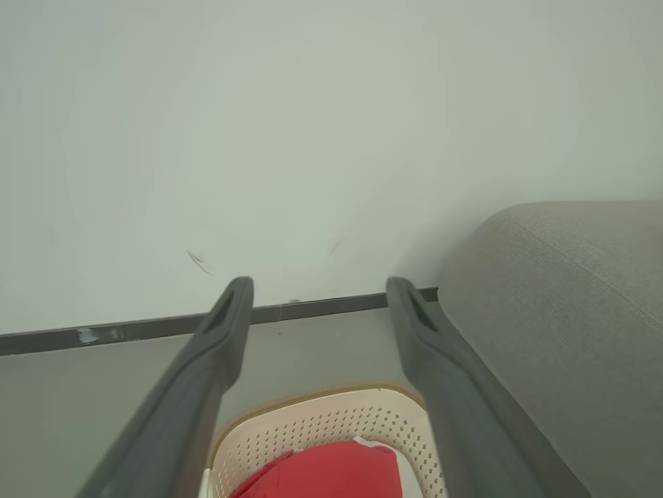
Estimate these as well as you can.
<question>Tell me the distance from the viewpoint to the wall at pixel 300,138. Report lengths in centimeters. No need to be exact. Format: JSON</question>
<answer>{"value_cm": 50}</answer>
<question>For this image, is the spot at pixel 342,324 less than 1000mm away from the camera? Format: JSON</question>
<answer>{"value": true}</answer>
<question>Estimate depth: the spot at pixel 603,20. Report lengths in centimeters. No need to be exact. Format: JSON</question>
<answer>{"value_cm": 51}</answer>
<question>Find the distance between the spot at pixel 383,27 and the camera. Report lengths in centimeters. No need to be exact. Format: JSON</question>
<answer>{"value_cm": 44}</answer>
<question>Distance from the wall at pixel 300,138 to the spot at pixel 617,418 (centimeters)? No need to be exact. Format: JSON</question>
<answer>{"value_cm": 53}</answer>
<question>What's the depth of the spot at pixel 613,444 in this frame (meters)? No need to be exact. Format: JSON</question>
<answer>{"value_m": 0.38}</answer>
